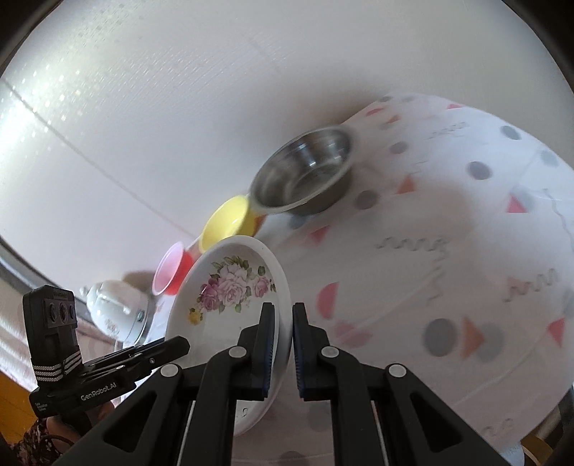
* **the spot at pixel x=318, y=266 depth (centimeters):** 24.1
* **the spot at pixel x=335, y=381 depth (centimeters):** 6.3
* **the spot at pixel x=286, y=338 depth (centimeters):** 9.8
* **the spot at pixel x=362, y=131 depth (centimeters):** 31.7
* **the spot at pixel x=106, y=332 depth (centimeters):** 37.1
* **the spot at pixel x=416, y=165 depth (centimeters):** 22.0
